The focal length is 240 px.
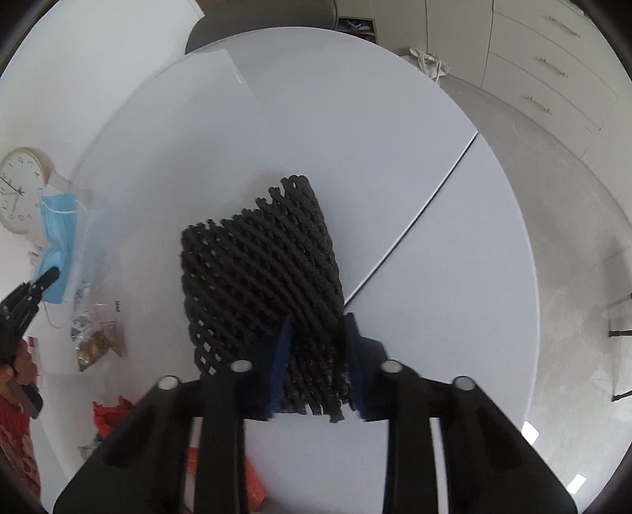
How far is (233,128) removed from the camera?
0.206 m

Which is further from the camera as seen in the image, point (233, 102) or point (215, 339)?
point (233, 102)

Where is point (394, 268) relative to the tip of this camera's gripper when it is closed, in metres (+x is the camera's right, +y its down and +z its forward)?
(0.043, -0.032, 0.002)

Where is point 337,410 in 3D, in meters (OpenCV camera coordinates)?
(0.011, 0.073, 0.102)

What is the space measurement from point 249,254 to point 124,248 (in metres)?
0.187

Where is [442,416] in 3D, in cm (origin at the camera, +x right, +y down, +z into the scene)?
(4.3, 5.3, 6.1)

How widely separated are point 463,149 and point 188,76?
0.468 m

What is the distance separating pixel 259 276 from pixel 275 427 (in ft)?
0.302

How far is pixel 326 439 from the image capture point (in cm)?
11.1

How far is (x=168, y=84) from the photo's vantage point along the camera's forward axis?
1.102ft

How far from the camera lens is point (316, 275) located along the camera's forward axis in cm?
11.9

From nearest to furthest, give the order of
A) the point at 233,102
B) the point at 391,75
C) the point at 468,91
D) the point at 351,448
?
the point at 351,448 → the point at 391,75 → the point at 233,102 → the point at 468,91

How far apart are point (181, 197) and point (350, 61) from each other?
9.04 inches

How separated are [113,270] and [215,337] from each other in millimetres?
187

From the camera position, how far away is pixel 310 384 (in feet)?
0.344

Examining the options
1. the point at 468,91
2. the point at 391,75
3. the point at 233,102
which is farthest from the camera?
the point at 468,91

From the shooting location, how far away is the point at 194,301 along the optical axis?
0.413 ft

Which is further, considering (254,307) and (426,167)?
(426,167)

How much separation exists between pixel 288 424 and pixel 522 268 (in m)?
0.171

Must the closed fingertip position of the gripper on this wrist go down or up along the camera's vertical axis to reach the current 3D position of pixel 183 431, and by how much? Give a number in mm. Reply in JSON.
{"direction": "down", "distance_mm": 17}

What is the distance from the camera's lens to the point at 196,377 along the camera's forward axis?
141 millimetres

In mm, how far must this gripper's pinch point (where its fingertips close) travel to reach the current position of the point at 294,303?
23

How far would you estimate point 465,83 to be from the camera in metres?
1.035

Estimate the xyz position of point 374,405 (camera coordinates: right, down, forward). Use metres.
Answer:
(0.018, 0.044, 0.063)

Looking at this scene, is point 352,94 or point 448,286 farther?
point 352,94

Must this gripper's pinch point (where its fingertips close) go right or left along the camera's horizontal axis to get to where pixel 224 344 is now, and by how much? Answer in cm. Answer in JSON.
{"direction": "left", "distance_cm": 5.1}

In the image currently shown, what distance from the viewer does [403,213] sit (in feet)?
0.456
